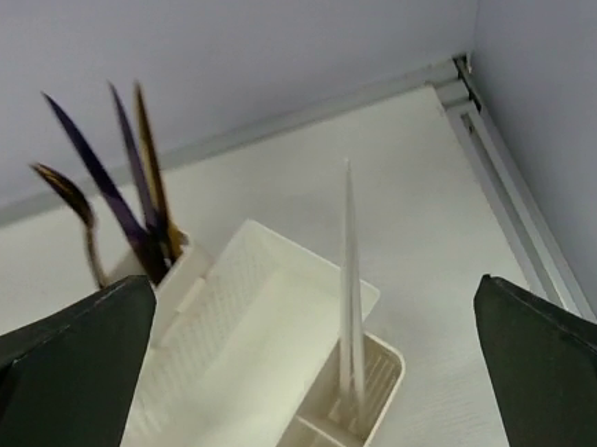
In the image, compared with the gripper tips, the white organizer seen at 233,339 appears lower.
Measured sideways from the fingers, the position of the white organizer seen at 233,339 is 6.9 centimeters left.
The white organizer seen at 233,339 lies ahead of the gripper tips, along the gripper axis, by 14.7 centimeters.
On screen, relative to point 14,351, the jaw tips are higher.
